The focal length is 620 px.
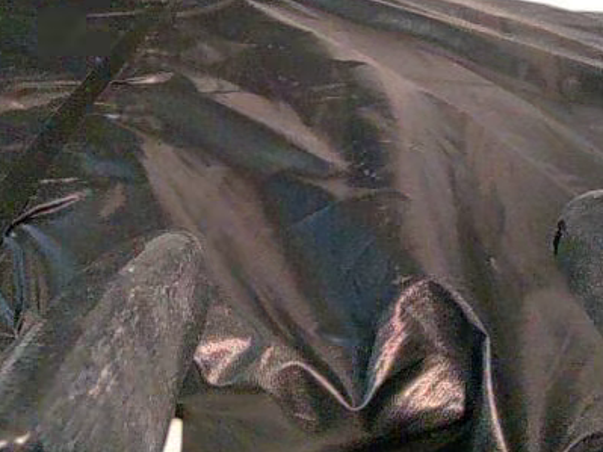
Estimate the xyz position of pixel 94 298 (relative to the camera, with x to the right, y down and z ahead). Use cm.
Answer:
(-2.5, 0.9, 7.7)

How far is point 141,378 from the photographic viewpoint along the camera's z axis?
7.9cm

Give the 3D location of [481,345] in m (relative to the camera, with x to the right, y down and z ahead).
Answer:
(0.052, 0.034, 0.177)

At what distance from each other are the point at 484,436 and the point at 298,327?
59 mm

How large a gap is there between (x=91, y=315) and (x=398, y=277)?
4.84 inches

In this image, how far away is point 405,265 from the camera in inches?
7.30

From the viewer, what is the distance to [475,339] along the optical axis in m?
0.179

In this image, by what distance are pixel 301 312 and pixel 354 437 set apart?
0.038m

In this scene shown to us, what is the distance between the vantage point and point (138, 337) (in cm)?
7.8

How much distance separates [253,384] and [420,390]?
4.7cm

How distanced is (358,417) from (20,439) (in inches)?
5.00

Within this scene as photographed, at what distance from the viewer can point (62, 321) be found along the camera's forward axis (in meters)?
0.073

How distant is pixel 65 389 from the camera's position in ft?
0.214

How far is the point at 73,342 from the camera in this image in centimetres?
7.0

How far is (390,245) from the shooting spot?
0.188 m

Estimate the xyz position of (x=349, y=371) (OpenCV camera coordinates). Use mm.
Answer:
(14, 41, 178)

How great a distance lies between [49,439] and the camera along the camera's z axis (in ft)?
0.201

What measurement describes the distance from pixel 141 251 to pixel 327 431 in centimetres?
10.7
